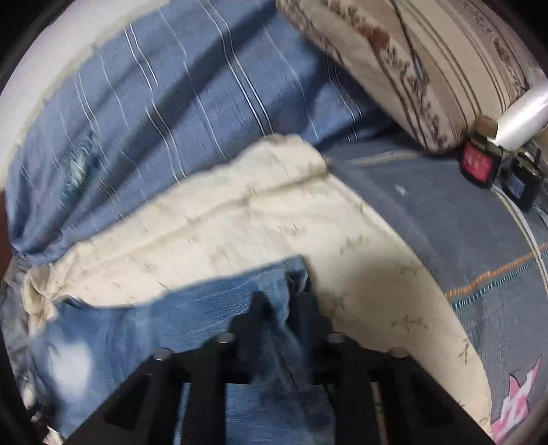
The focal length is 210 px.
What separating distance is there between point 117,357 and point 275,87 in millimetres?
389

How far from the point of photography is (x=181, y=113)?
26.8 cm

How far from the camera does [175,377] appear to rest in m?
0.061

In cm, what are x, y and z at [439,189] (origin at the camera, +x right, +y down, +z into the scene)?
(17.6, -5.7, 17.5)

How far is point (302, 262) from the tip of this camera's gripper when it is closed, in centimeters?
3.5

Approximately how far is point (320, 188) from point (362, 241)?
7.8 cm

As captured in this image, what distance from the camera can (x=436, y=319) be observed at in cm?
10.2

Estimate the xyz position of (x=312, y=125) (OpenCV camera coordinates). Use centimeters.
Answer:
(5.5, -18.6, 29.7)

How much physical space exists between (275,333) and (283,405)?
0.042m

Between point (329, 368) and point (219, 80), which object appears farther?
point (219, 80)

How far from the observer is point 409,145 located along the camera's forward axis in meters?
0.251

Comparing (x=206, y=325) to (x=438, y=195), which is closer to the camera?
(x=206, y=325)

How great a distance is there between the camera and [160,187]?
30.0cm

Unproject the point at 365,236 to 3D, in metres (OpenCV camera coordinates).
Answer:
(0.070, -0.004, 0.159)

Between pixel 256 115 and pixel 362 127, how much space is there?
0.585 ft

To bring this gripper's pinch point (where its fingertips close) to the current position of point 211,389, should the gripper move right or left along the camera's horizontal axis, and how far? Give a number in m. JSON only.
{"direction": "left", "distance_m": 0.022}

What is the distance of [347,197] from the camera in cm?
19.1

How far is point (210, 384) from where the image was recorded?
0.175 feet

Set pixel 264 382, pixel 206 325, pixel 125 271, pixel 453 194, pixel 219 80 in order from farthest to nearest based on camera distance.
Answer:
pixel 219 80 > pixel 125 271 > pixel 453 194 > pixel 206 325 > pixel 264 382

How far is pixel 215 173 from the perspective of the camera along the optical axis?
266 mm

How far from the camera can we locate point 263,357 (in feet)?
0.327

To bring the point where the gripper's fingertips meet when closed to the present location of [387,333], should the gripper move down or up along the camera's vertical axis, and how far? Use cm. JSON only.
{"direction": "down", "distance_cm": 2.1}

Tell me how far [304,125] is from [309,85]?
0.237ft

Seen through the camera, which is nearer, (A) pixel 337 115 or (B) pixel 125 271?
(B) pixel 125 271

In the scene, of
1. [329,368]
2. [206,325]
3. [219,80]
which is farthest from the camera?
[219,80]

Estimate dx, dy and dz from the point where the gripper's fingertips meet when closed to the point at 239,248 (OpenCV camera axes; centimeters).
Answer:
(-3.4, -3.1, 4.7)

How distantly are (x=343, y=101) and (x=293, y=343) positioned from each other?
34.7 centimetres
